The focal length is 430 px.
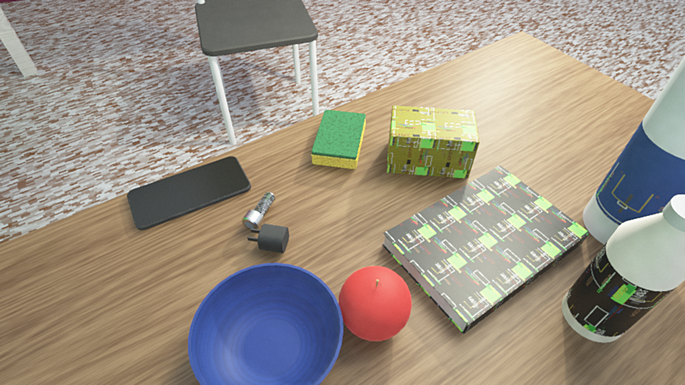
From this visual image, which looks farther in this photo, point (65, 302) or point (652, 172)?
point (65, 302)

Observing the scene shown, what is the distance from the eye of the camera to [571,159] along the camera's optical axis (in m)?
0.654

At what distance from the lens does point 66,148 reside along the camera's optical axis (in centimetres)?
188.7

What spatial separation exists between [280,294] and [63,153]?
1.807 metres

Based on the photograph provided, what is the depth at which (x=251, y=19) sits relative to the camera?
1713mm

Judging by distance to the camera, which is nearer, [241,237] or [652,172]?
[652,172]

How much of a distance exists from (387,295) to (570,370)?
0.684 ft

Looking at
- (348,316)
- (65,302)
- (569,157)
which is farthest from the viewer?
(569,157)

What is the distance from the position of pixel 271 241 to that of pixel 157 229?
0.162 m

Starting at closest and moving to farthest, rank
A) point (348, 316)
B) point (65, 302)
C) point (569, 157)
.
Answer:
point (348, 316)
point (65, 302)
point (569, 157)

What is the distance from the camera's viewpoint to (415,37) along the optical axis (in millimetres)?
2528

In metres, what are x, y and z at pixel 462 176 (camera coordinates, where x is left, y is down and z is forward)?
(-0.173, -0.023, 0.625)

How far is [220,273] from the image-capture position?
20.53 inches

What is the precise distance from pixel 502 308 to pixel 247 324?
0.939 ft

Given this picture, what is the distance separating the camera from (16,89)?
2177 mm

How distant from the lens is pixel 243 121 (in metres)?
2.015

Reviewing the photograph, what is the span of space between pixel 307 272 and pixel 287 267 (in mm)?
24

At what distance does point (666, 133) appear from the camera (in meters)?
0.432

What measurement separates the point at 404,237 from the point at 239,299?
0.674 feet

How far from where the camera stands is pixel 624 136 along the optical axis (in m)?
0.690

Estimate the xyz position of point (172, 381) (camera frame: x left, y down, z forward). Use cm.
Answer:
(17.2, 19.1, 43.7)

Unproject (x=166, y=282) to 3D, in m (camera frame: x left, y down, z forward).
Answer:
(0.208, 0.106, 0.513)

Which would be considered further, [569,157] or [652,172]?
[569,157]
